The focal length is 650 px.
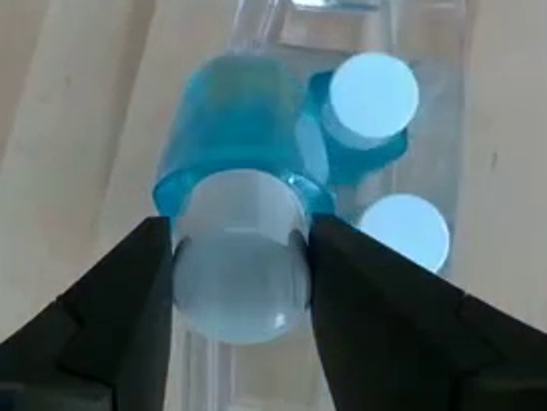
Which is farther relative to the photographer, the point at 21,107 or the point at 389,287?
the point at 21,107

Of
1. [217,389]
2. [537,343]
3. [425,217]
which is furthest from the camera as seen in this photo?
[217,389]

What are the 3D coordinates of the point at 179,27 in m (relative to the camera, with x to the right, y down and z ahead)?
(-0.040, -0.075, 0.267)

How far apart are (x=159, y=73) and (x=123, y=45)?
0.020 meters

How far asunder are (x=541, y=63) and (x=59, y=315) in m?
0.247

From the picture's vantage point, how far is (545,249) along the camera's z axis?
0.863 feet

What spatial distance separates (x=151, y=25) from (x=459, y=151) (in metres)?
0.135

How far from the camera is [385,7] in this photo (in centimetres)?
27.0

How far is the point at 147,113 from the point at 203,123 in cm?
14.2

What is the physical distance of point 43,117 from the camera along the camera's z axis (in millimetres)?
262

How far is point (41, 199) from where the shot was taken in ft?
0.851

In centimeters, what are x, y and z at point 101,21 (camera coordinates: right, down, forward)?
(-7.4, -7.8, 26.6)

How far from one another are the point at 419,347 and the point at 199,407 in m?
0.196

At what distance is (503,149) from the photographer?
26.6 centimetres

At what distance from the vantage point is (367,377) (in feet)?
0.289

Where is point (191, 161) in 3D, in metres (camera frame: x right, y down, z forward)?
(-0.015, -0.008, 0.119)

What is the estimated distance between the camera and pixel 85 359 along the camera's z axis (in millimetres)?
63

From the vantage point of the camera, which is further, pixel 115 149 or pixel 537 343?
pixel 115 149

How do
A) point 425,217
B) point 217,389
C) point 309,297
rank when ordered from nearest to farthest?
point 309,297 → point 425,217 → point 217,389

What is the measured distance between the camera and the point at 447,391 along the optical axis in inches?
2.70

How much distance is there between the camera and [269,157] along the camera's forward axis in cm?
11.8

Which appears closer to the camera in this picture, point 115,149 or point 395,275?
point 395,275
